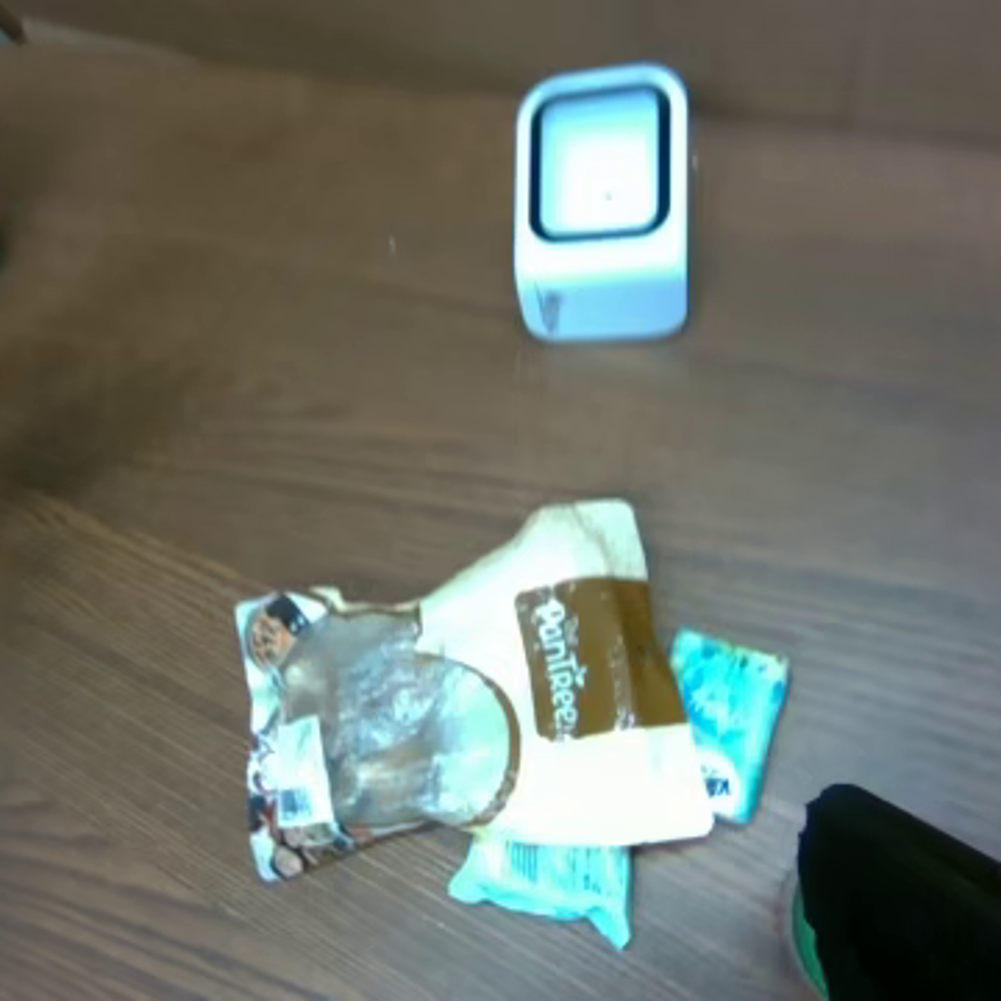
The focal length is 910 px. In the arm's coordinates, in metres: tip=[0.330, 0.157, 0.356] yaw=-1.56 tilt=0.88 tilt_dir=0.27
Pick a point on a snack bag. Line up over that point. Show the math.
Snack bag: at (474, 707)
Where the gripper would land: (603, 876)
Gap right in the image ~ -0.048 m
Gap up in the image ~ 0.070 m
Image right, in the arm's axes = (cos(yaw), sin(yaw)) = (cos(-1.56), sin(-1.56)) = (0.011, -1.000)
Image up, in the arm's axes = (-sin(yaw), cos(yaw)) = (1.000, 0.011)
Move = gap right * image right + gap up * image up = -0.048 * (0.011, -1.000) + 0.070 * (1.000, 0.011) = (0.069, 0.049) m
New position = tip + move = (0.330, 0.157) + (0.069, 0.049) = (0.399, 0.206) m
Length of the move = sqrt(0.069**2 + 0.049**2) = 0.085 m
Already lined up (within 0.02 m)? 0.085 >= 0.02, so no
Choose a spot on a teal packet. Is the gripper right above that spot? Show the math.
Teal packet: at (565, 885)
Where the gripper would land: (603, 876)
Gap right in the image ~ -0.016 m
Gap up in the image ~ -0.004 m
Image right, in the arm's axes = (cos(yaw), sin(yaw)) = (cos(-1.56), sin(-1.56)) = (0.011, -1.000)
Image up, in the arm's axes = (-sin(yaw), cos(yaw)) = (1.000, 0.011)
Move = gap right * image right + gap up * image up = -0.016 * (0.011, -1.000) + (-0.004) * (1.000, 0.011) = (-0.004, 0.016) m
New position = tip + move = (0.330, 0.157) + (-0.004, 0.016) = (0.326, 0.173) m
Length of the move = sqrt((-0.004)**2 + 0.016**2) = 0.016 m
Lined up (within 0.02 m)? 0.016 < 0.02, so yes
